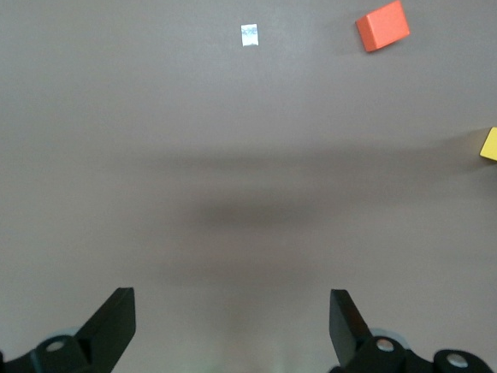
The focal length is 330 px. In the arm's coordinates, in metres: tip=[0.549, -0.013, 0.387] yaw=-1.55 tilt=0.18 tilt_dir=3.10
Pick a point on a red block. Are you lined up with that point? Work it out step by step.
Red block: at (383, 26)
Spot straight below the gripper: (250, 144)
Error right in the image ≈ 0.189 m
Error up in the image ≈ 0.172 m
Image right, in the arm's axes = (cos(yaw), sin(yaw)) = (cos(-1.55), sin(-1.55)) = (0.021, -1.000)
Image up, in the arm's axes = (-sin(yaw), cos(yaw)) = (1.000, 0.021)
Move = error right × image right + error up × image up = 0.189 × (0.021, -1.000) + 0.172 × (1.000, 0.021) = (0.176, -0.185) m
Goal = tip + move = (0.549, -0.013) + (0.176, -0.185) = (0.725, -0.198) m
Distance to move = √(0.176² + (-0.185)²) = 0.255 m
Lined up (within 0.02 m)? 0.255 ≥ 0.02, so no
